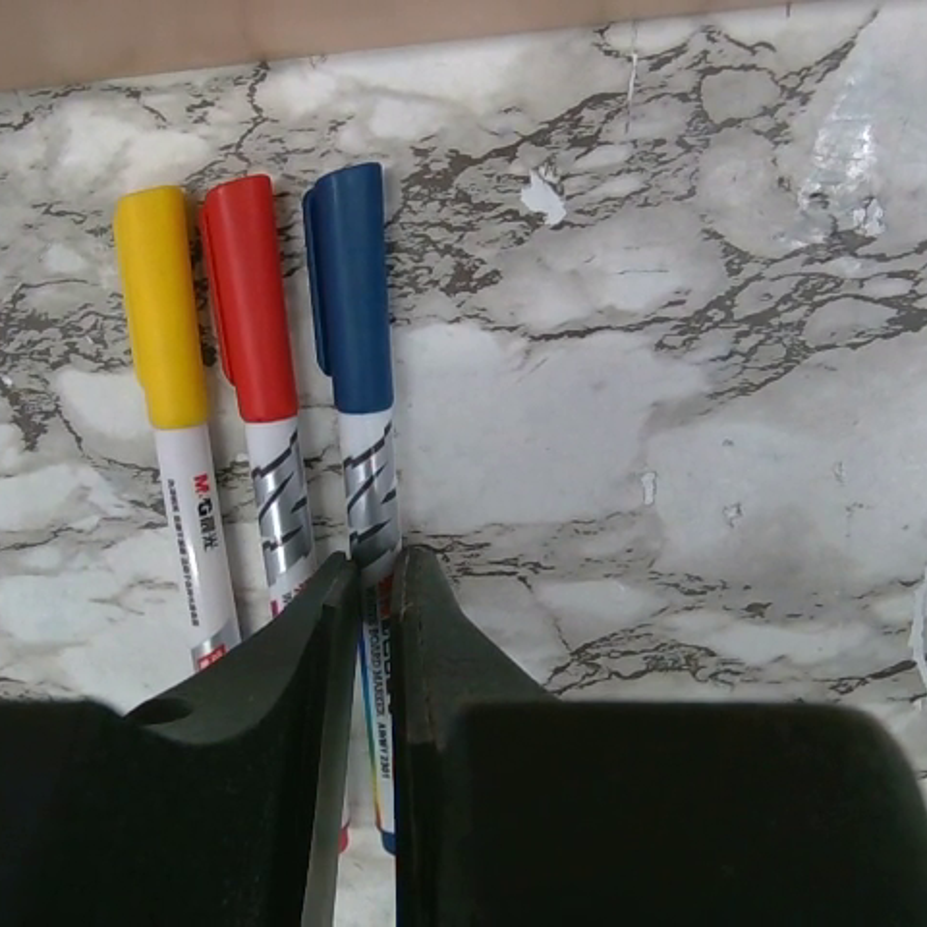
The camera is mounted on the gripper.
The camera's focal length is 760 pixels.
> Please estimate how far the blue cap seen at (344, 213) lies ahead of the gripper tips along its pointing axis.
That'd be 1.1 inches.
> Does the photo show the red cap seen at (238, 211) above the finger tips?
Yes.
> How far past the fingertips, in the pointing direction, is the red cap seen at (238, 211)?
Approximately 1.3 inches.
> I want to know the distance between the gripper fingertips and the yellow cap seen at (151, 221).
roughly 2.9 inches
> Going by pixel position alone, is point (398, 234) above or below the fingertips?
Point (398, 234) appears above the fingertips in the image.
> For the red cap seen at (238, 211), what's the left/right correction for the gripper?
Roughly 0.9 inches left.
